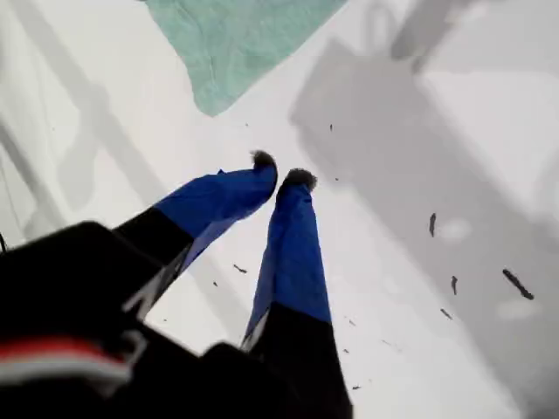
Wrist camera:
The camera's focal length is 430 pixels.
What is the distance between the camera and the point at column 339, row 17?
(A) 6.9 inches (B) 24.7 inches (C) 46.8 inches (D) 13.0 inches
A
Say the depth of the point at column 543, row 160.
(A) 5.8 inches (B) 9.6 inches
A
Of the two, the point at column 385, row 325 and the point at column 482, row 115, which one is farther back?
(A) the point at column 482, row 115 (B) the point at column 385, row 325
B
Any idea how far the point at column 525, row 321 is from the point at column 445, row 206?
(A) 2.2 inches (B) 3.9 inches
A
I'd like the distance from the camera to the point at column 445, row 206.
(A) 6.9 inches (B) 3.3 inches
A
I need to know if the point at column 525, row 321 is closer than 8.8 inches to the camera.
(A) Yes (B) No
A
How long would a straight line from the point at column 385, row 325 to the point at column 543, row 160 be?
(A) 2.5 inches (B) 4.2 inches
B
